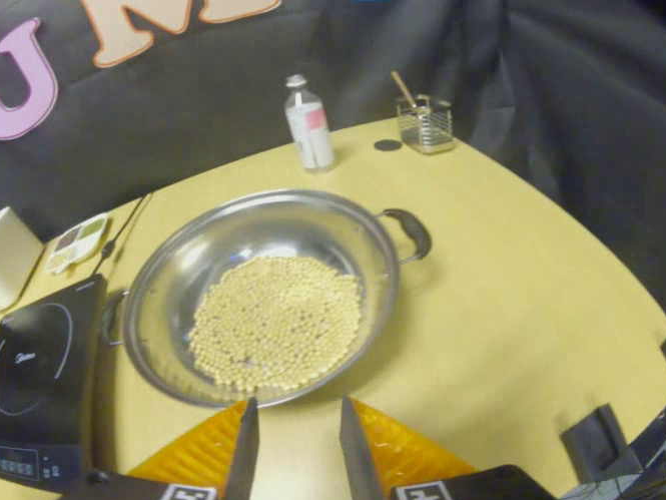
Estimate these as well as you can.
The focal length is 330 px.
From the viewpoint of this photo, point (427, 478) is 73 millimeters away.
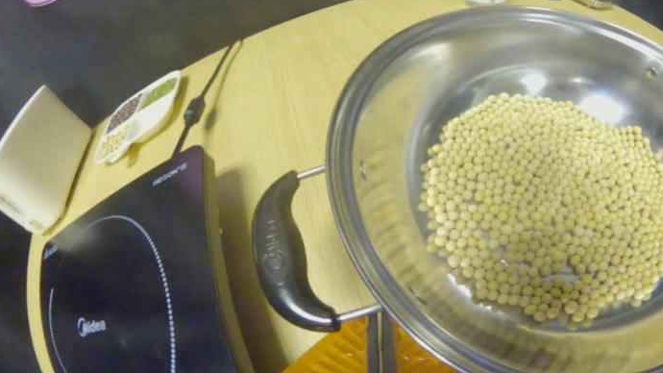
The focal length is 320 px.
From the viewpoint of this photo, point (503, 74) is 199 millimeters away.
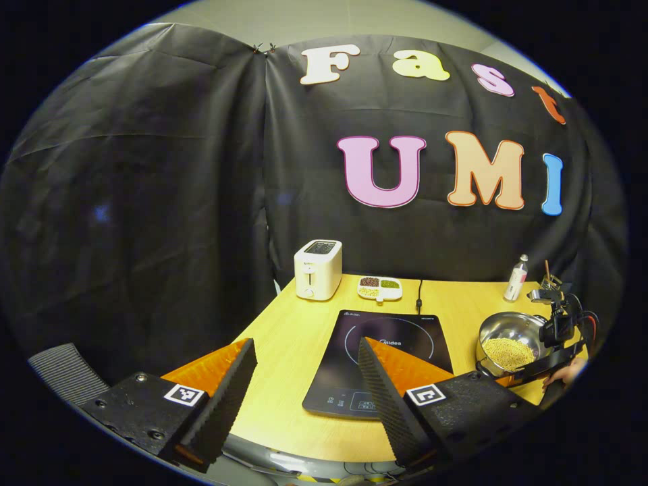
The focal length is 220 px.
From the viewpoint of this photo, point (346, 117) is 682 millimeters away.
